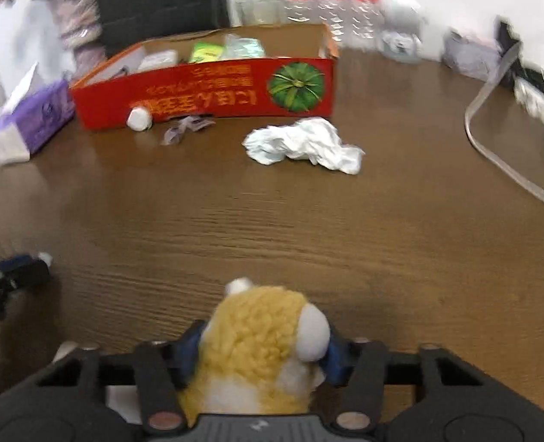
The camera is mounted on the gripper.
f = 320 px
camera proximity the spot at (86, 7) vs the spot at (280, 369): the spot at (280, 369)
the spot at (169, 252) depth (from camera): 214 mm
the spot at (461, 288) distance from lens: 177 mm
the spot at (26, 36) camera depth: 621 mm
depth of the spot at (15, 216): 267 mm
